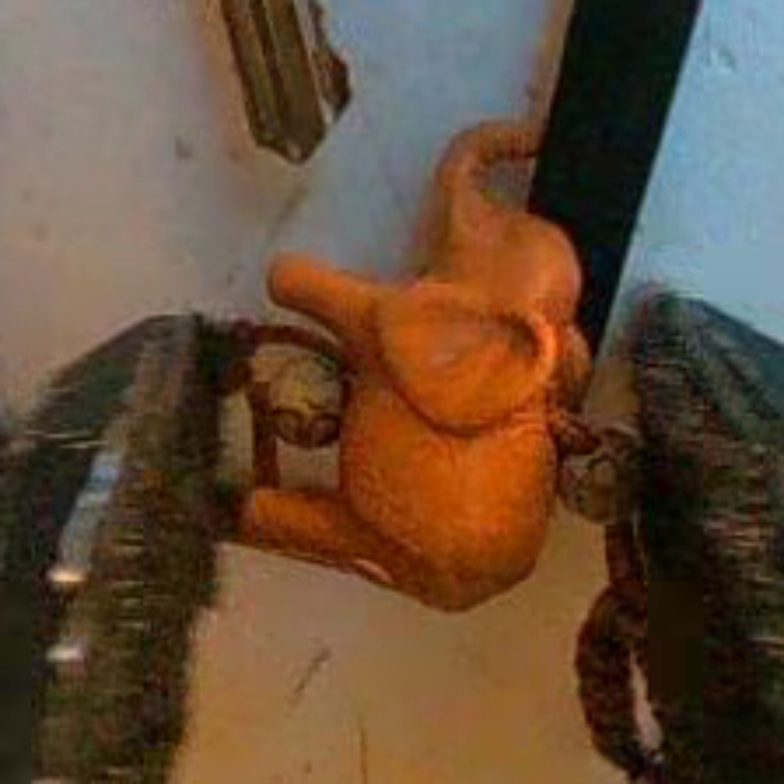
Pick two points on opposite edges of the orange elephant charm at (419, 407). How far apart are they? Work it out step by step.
True size ≈ 3.3 cm
Opposite edges: (398, 590), (450, 148)
Size in the image = √((450 - 398)² + (590 - 148)²) = 445 px
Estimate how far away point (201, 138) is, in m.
0.115
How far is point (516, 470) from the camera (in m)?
0.096
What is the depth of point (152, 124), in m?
0.116
